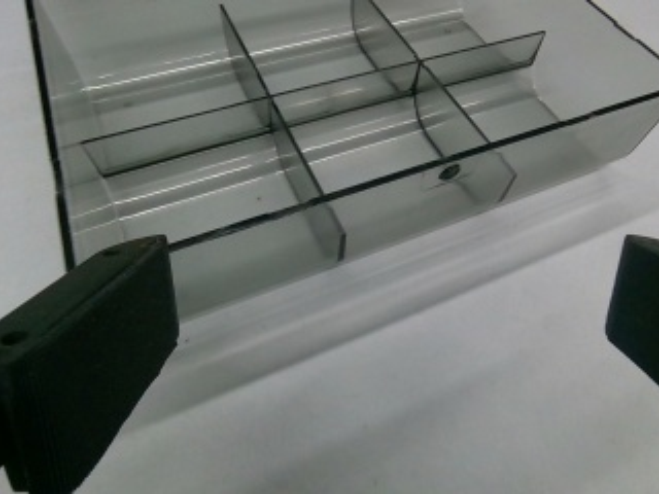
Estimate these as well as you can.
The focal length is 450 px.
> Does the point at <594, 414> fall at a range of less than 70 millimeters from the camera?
no
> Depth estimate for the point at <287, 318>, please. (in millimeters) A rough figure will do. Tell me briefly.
Estimated at 138 millimeters.
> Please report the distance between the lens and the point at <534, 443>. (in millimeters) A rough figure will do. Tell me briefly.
About 119 millimeters from the camera.
